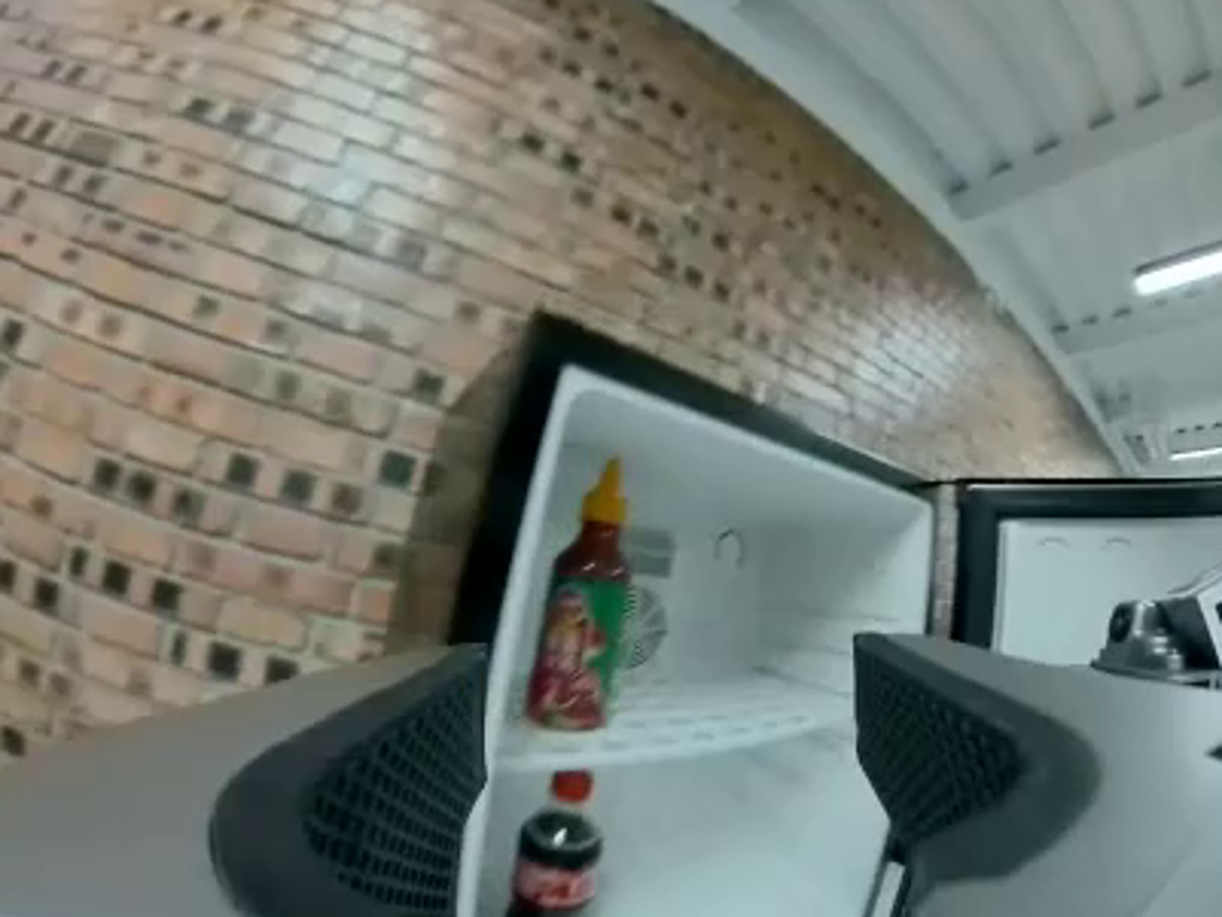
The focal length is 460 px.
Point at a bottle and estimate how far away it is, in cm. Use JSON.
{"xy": [580, 644], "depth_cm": 26.9}
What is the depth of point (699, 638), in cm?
48.2
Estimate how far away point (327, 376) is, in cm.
55.4
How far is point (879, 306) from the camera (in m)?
1.342
